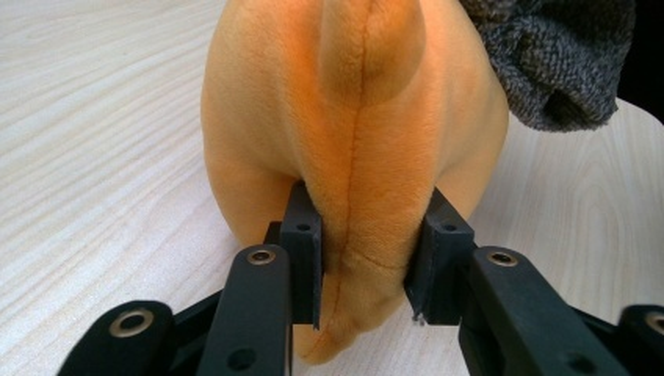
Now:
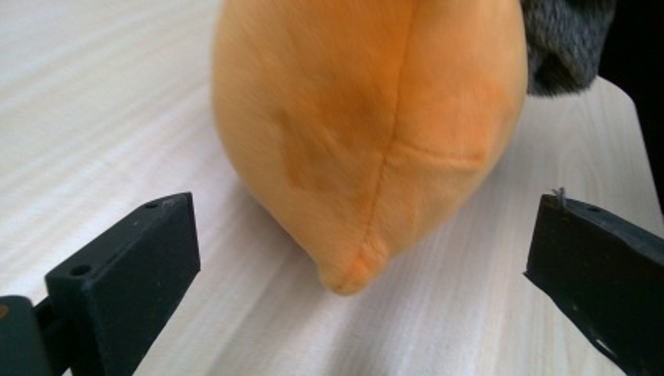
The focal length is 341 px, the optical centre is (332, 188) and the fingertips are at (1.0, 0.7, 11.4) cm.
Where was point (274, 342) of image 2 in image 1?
out of view
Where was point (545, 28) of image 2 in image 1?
[546, 67]
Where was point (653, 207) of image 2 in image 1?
out of view
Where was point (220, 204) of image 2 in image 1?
[211, 247]
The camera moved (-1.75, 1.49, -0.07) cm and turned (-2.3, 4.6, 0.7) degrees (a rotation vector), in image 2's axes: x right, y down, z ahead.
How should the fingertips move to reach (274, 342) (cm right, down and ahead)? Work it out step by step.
Same point in image 1: out of view, so can't triangulate
Estimated depth ~ 12.3 cm
Right of the camera = (x - centre x) * depth / focal length = (274 - 332) * 12.3 / 341 = -2.1 cm
Down from the camera = (y - centre y) * depth / focal length = (342 - 188) * 12.3 / 341 = 5.6 cm
From the fingertips = (right, down, depth) - fingertips = (-2.1, 5.6, 12.3) - (1.0, 0.7, 11.4) = (-3.1, 4.9, 0.9) cm
If I closed now, would that point be between the fingertips? no
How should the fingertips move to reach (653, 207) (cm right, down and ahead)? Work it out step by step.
Same point in image 1: out of view, so can't triangulate
Estimated depth ~ 23.9 cm
Right of the camera ~ 22.8 cm
Down from the camera ~ 1.4 cm
From the fingertips = (right, down, depth) - fingertips = (22.8, 1.4, 23.9) - (1.0, 0.7, 11.4) = (21.8, 0.7, 12.5) cm
If I closed now, would that point be between the fingertips? no
